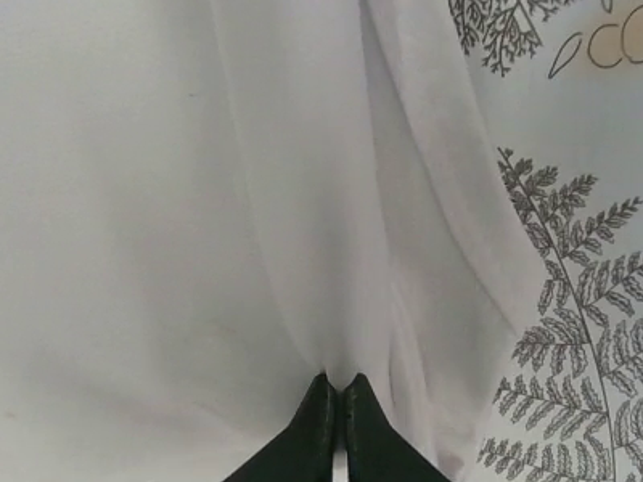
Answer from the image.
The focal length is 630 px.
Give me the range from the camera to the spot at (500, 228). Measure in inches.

Somewhere near 5.6 inches.

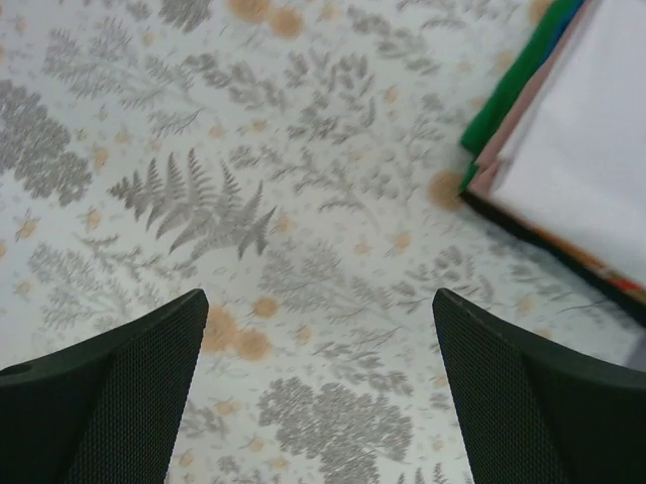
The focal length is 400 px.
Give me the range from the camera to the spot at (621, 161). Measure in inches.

Somewhere near 11.1 inches.

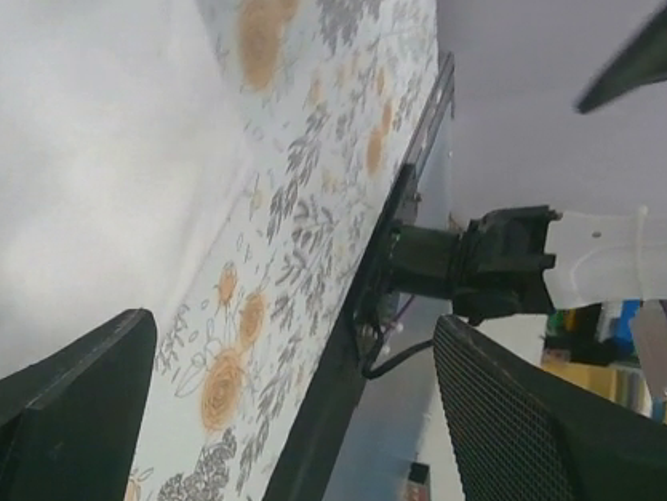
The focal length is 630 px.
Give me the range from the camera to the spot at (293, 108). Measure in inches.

Somewhere near 13.7 inches.

